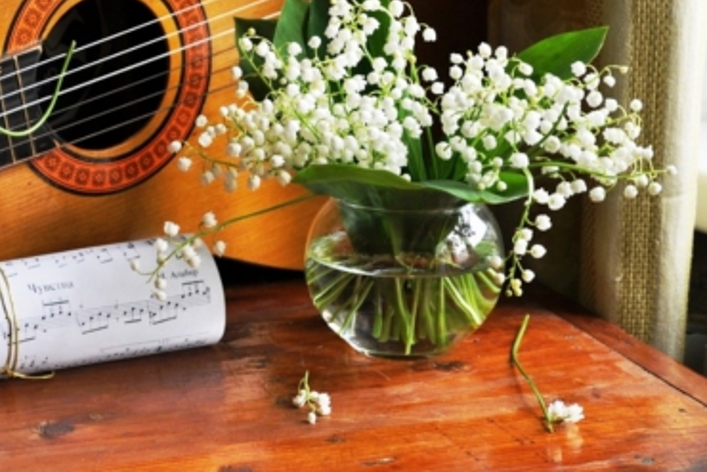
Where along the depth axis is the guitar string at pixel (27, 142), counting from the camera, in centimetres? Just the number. 112.7
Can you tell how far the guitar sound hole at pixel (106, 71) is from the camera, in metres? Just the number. 1.201
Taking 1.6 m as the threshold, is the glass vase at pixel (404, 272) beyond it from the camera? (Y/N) N.
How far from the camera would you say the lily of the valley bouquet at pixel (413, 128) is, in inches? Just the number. 40.7
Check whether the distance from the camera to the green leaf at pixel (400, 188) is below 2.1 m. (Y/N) Y.
